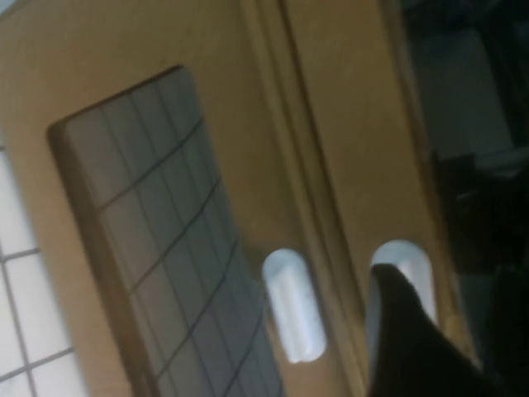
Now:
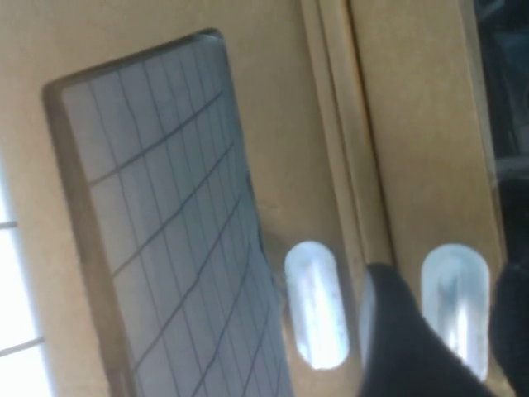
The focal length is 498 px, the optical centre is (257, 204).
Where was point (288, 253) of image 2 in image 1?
[264, 261]
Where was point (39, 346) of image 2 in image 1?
[69, 356]
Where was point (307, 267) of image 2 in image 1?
[281, 272]
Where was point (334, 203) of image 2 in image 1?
[298, 214]
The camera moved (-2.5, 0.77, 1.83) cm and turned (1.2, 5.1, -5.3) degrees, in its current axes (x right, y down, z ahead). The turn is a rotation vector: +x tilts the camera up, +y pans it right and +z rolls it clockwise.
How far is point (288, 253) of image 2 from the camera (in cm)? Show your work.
Match in image 1: (264, 261)
Lens distortion: small
Without the rotation = (264, 261) rotated by (-1.2, -5.1, 5.3) degrees = (214, 270)
Shift in x = 214 − 288 = -74 px
Pixels from centre = 214 − 257 = -43 px
Depth = (focal length × move right − pixels from centre × move ahead) ÷ shift = (498 × (-2.5) − (-43) × 1.83) ÷ (-74) = (-1245 − (-78.69)) ÷ (-74) = -1166.31 ÷ (-74) = 15.8 cm
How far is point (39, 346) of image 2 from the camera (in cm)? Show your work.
Match in image 1: (69, 356)
Lens distortion: small
Without the rotation = (69, 356) rotated by (-1.2, -5.1, 5.3) degrees = (0, 353)
Shift in x = 0 − 39 = -39 px
Pixels from centre = 0 − 257 = -257 px
Depth = (focal length × move right − pixels from centre × move ahead) ÷ shift = (498 × (-2.5) − (-257) × 1.83) ÷ (-39) = (-1245 − (-470.31)) ÷ (-39) = -774.69 ÷ (-39) = 19.9 cm
